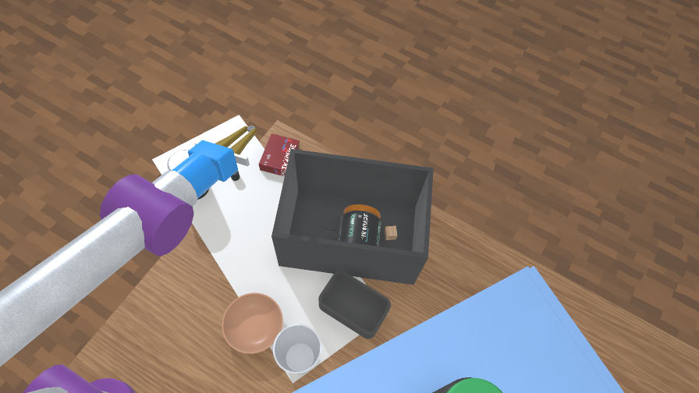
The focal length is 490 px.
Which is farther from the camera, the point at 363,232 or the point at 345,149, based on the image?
the point at 345,149

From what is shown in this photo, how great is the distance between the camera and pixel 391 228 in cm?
111.0

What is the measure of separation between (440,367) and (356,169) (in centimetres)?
52.7

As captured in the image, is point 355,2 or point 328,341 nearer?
point 328,341

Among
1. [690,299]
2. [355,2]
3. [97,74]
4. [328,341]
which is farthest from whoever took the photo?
[355,2]

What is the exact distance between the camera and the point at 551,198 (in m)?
2.026

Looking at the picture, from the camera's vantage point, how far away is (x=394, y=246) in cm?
111.6

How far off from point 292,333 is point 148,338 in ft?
1.004

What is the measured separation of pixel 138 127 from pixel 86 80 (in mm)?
367

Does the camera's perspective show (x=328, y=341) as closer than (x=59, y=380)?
No

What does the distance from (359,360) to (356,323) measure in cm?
43.4

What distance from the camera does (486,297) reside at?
64.7 centimetres

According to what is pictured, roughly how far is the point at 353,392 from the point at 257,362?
460 millimetres

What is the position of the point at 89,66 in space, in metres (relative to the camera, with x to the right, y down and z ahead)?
(-1.182, -0.590, 2.231)

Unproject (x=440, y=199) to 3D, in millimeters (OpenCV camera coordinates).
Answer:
(370, 11, 2000)

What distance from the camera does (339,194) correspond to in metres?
1.160

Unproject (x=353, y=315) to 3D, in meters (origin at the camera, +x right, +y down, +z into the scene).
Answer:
(0.009, 0.252, 1.039)

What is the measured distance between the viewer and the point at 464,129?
2165mm

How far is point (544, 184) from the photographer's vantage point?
6.743 ft

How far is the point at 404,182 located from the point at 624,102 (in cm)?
172.1

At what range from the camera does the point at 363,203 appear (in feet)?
3.813

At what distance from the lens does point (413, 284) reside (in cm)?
107.5

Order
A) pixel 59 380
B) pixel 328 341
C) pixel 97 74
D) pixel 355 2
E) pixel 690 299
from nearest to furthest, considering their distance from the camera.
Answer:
pixel 59 380 → pixel 328 341 → pixel 690 299 → pixel 97 74 → pixel 355 2
